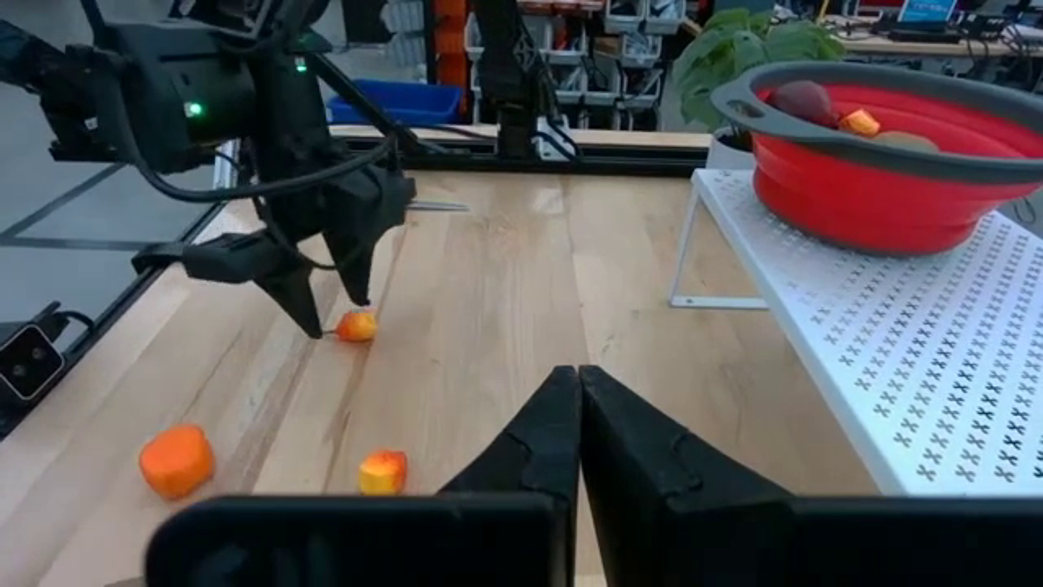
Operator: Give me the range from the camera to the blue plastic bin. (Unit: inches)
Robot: 94.0 inches
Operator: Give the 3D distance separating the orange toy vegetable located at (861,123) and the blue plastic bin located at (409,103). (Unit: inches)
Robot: 89.7 inches
